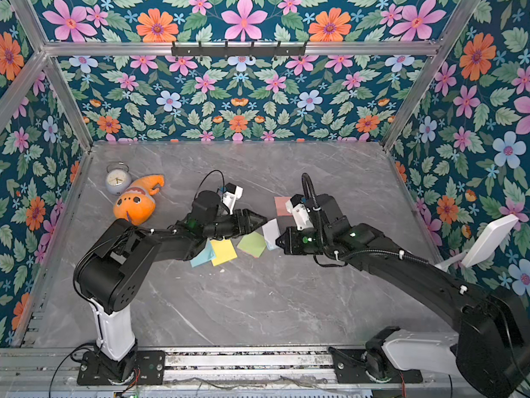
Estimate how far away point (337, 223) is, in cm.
65.4
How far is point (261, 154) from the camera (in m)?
1.20
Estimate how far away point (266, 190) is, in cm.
109.2
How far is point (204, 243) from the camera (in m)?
0.76
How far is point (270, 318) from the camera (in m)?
0.83
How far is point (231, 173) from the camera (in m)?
1.13
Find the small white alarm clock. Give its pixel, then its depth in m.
(119, 179), 1.064 m
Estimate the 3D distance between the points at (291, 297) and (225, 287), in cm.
18.2
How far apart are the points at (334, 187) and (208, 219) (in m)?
0.55
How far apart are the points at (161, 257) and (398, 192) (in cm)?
88.4
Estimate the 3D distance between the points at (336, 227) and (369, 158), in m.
0.64
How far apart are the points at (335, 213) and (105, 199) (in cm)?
75.5
